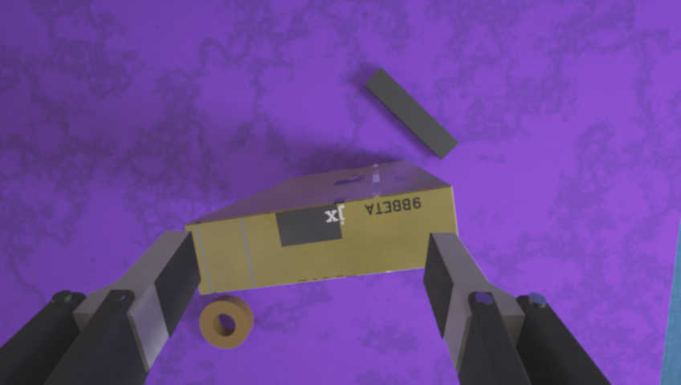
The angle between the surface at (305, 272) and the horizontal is 0 degrees.
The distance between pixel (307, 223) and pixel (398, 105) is 26.0 cm.
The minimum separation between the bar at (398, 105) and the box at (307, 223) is 2.7 cm.
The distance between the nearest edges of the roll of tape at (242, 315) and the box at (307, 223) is 14.5 cm.
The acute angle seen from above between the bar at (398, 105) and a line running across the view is 43 degrees.
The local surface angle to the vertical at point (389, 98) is 90 degrees.
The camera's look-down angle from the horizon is 80 degrees.
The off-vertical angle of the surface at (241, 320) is 90 degrees.
